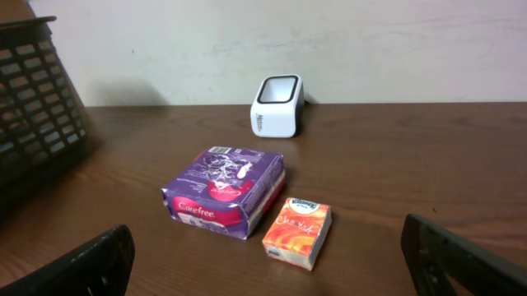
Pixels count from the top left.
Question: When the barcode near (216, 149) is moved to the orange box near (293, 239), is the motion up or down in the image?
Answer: down

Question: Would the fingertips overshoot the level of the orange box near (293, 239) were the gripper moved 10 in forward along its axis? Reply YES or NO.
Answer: YES

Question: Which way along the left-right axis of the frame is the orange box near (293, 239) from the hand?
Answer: right

